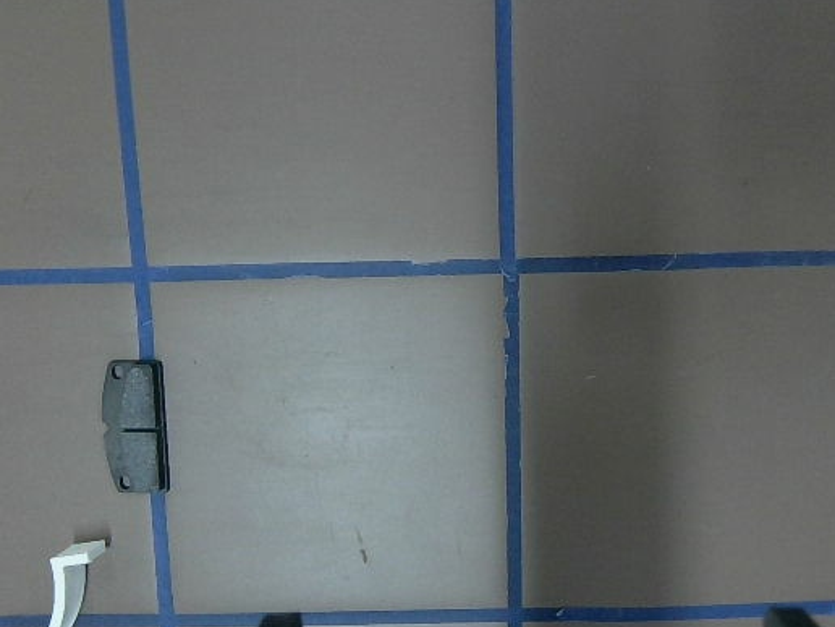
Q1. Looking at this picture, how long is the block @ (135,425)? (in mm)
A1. about 89 millimetres

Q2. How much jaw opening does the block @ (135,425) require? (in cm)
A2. about 4.0 centimetres

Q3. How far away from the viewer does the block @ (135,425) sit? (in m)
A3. about 0.495 metres

